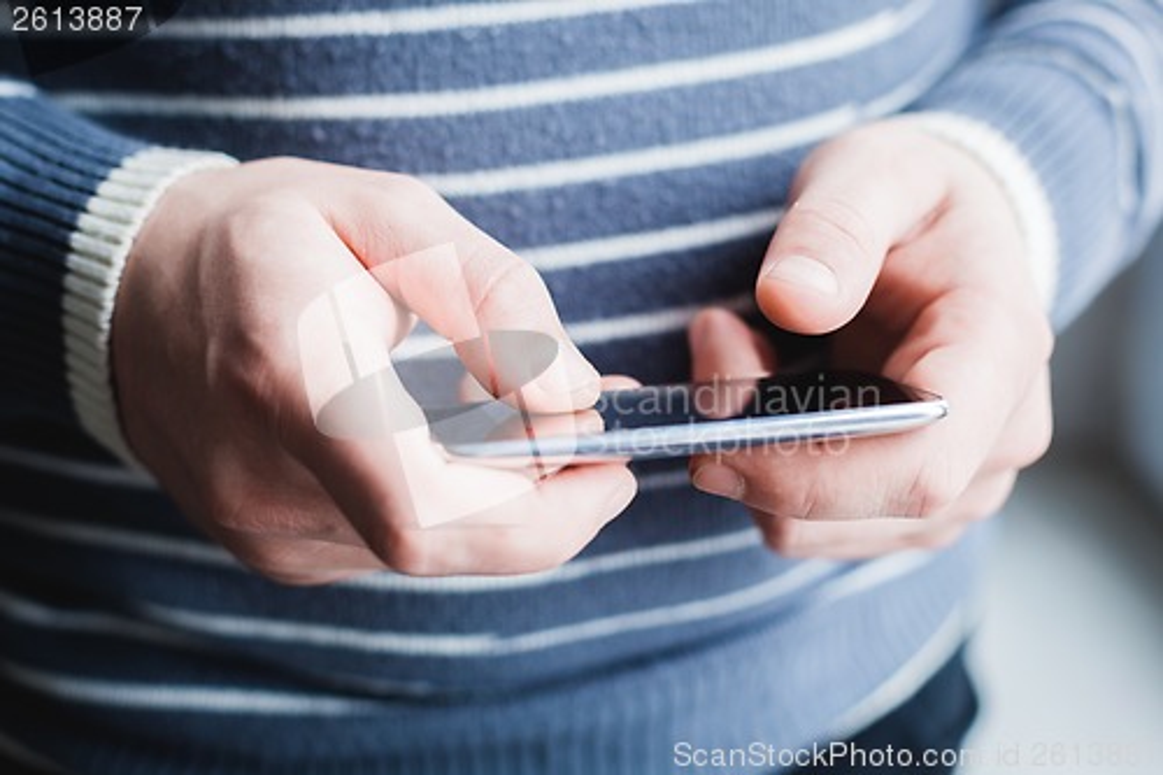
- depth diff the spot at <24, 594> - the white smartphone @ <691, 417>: 6.3 in
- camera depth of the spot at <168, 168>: 22.2 in
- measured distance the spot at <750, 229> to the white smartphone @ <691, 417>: 4.6 in
